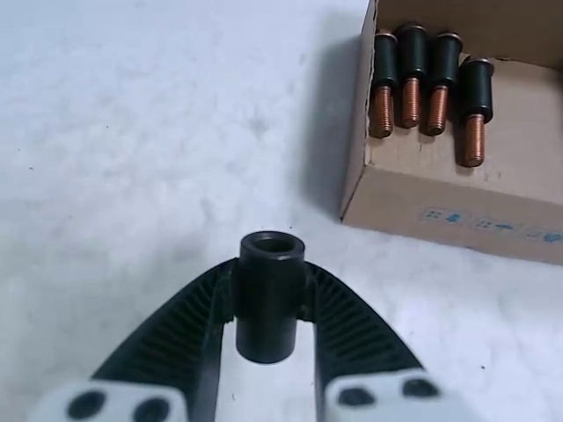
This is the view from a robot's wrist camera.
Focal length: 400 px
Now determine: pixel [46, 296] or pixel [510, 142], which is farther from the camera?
Pixel [510, 142].
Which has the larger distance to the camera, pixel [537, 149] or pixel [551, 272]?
Pixel [537, 149].
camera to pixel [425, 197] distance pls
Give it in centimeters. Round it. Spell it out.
Sixteen centimetres.
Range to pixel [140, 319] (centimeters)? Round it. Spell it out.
Eighteen centimetres.
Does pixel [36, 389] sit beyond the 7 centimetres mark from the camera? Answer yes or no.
Yes.
